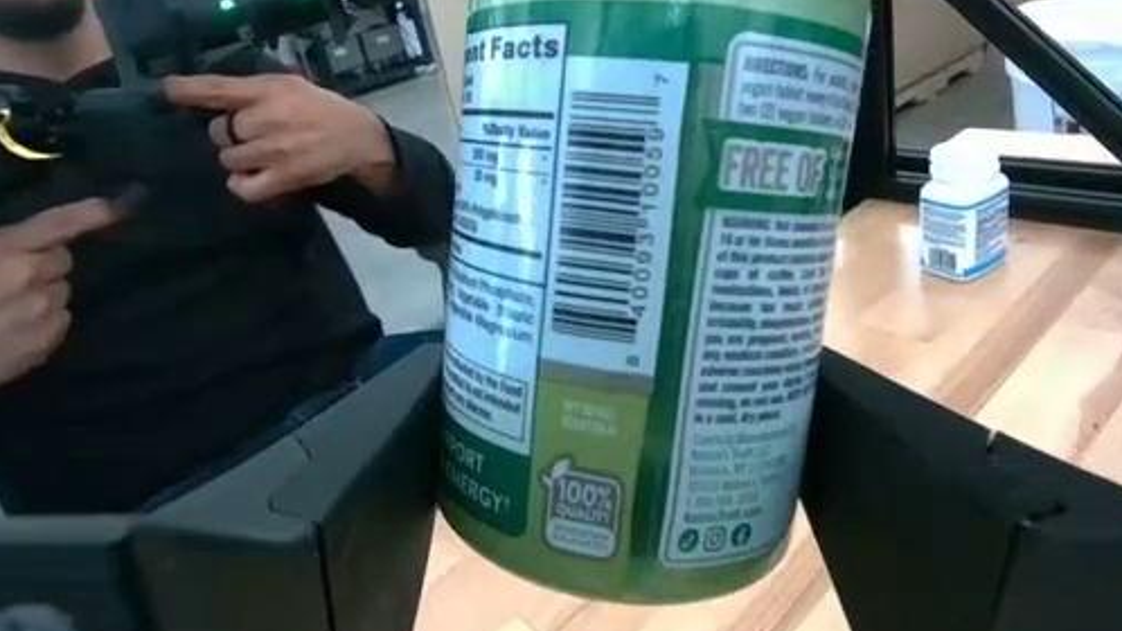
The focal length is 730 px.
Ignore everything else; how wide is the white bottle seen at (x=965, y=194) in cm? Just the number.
5.3
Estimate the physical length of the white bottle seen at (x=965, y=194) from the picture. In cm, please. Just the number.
9.0
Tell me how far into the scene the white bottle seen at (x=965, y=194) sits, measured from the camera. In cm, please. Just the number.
45.3
